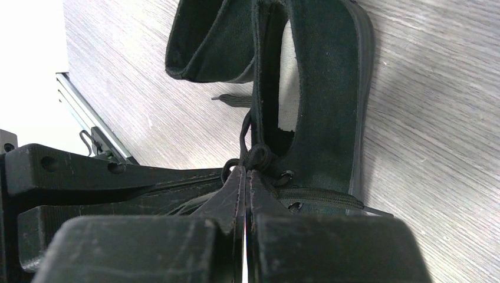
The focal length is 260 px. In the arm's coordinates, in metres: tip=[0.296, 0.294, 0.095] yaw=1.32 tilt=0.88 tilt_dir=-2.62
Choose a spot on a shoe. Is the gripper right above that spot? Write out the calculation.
Shoe: pixel (308, 158)
Where the gripper would land: (312, 141)
Error right in the picture ≈ 0.023 m
Error up in the picture ≈ 0.005 m, after correcting for the viewing angle (in raw pixels, the point is below the landing spot)
Picture right, in the arm's axes = (cos(yaw), sin(yaw)) = (cos(1.32), sin(1.32)) = (0.248, 0.969)
Picture up, in the arm's axes = (-sin(yaw), cos(yaw)) = (-0.969, 0.248)
Move = error right · picture right + error up · picture up = 0.023 · (0.248, 0.969) + 0.005 · (-0.969, 0.248) = (0.001, 0.024) m
New position = tip + move = (0.296, 0.294) + (0.001, 0.024) = (0.297, 0.318) m
Length of the move = √(0.001² + 0.024²) = 0.024 m
Lined up (within 0.02 m)? 0.024 ≥ 0.02, so no
